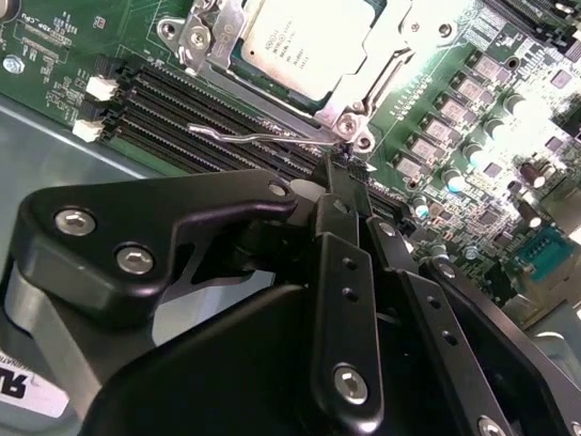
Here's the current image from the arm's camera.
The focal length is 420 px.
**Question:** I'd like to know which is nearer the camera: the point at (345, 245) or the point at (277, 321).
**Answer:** the point at (277, 321)

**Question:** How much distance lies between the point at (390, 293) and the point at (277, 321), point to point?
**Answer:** 35 millimeters

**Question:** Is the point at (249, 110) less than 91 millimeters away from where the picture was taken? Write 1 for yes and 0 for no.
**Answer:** 0

